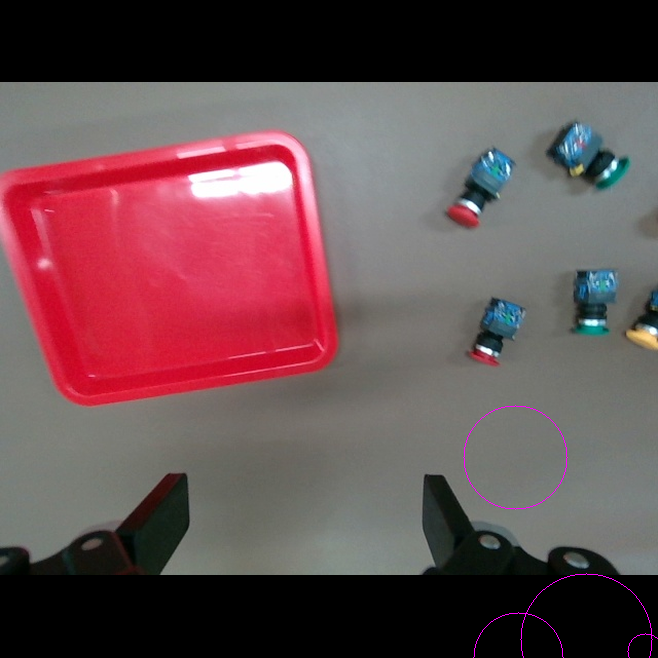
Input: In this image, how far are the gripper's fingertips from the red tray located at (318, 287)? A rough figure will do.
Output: 12 in
